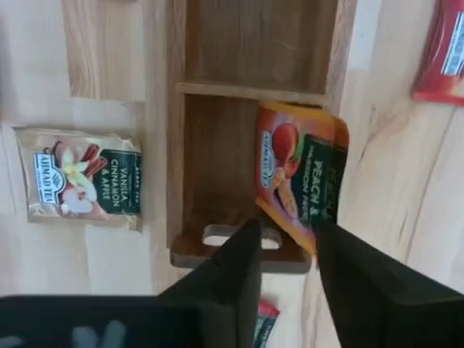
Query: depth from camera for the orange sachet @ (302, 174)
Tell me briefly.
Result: Close to 13.4 centimetres.
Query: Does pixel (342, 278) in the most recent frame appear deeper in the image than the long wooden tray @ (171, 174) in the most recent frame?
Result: no
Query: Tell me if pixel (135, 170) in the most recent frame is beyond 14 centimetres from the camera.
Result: yes
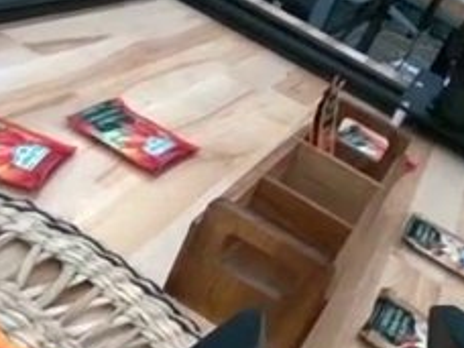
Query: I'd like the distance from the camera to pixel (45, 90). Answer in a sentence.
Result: The depth is 48.9 centimetres.
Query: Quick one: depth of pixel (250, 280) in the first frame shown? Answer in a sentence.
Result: I'd estimate 7.2 centimetres.
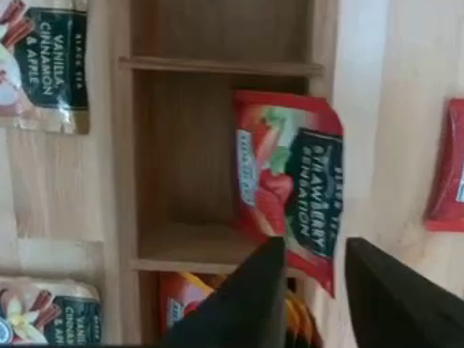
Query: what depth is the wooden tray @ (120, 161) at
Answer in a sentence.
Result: It's 16.7 centimetres away.
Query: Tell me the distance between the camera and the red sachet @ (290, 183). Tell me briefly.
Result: Maybe 16.1 centimetres.
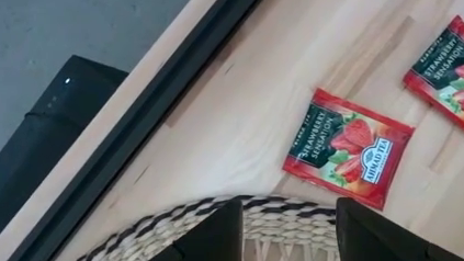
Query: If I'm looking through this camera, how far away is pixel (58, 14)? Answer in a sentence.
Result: I'd estimate 129.5 centimetres.
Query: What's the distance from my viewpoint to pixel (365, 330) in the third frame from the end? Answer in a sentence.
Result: It's roughly 37.8 centimetres from the lens.
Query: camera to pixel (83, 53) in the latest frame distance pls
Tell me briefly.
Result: Depth: 125.4 centimetres.
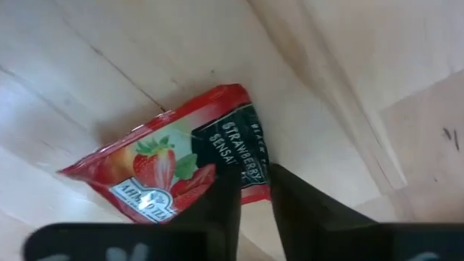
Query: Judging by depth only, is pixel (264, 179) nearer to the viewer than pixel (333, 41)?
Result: no
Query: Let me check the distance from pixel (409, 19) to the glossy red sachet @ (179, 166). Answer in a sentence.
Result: The distance is about 8.8 centimetres.
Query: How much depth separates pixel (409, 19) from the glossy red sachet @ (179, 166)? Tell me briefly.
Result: 2.2 centimetres farther.
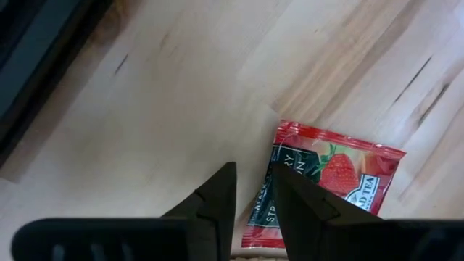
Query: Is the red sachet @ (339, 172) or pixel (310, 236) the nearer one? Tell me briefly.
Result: Pixel (310, 236), by the look of it.
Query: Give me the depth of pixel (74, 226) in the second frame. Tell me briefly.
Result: 36.0 centimetres, roughly.
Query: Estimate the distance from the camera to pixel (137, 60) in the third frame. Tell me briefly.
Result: Roughly 15.6 centimetres from the viewpoint.
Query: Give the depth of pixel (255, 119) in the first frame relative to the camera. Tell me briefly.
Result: Roughly 18.3 centimetres.
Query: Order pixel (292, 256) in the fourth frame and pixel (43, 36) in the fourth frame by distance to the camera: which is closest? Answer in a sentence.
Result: That would be pixel (292, 256) in the fourth frame.
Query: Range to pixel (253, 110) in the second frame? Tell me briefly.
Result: About 60.4 centimetres from the camera.
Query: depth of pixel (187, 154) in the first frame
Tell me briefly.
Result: Estimated at 15.8 centimetres.
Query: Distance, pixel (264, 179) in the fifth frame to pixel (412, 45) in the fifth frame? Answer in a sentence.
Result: That's roughly 6.8 centimetres.
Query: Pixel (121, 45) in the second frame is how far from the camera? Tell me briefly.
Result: About 61.5 centimetres from the camera.
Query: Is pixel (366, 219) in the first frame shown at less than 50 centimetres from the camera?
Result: yes
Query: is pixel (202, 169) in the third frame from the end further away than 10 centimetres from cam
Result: yes
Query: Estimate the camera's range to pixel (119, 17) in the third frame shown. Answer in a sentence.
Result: It's roughly 15.4 centimetres from the lens.
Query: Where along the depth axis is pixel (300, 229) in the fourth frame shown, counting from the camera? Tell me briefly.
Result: About 23.8 centimetres.
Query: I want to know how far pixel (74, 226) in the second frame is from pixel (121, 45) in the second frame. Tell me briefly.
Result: About 29.3 centimetres.
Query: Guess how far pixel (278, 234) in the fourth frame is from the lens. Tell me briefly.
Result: Looks like 23.9 centimetres.
